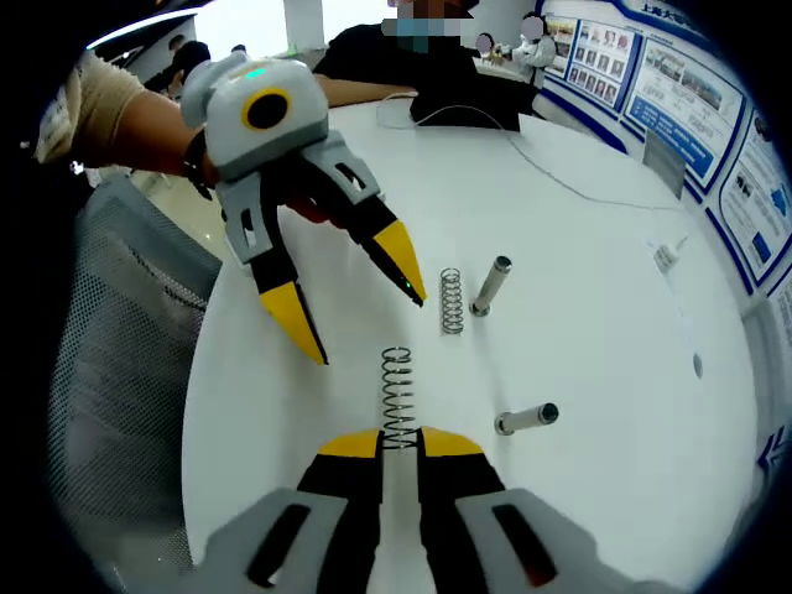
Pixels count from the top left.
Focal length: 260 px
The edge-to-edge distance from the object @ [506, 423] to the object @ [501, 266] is 0.08 m.
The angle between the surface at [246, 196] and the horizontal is 26 degrees.
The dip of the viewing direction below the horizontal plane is 58 degrees.
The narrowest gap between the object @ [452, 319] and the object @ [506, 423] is 0.07 m.
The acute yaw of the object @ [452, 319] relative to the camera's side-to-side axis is 86 degrees.
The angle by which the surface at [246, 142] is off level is 73 degrees.
